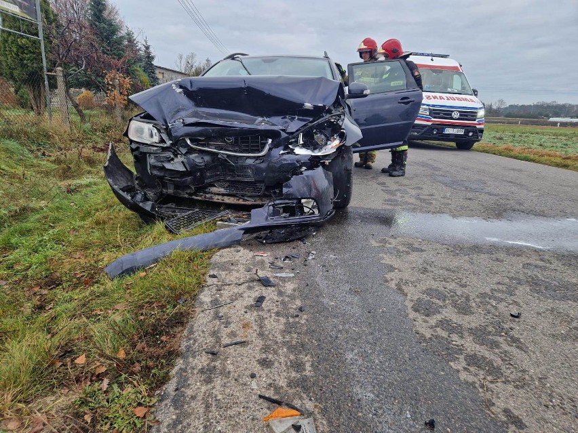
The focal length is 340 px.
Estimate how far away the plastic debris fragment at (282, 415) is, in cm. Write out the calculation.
Endpoints: (262, 419), (300, 412)
Actual span ≈ 15.0 cm
Apparent span = √((300 − 262)² + (419 − 412)²) = 39 px
Depth = focal length × actual span ÷ apparent span = 340 × 15.0 ÷ 39 = 130.8 cm
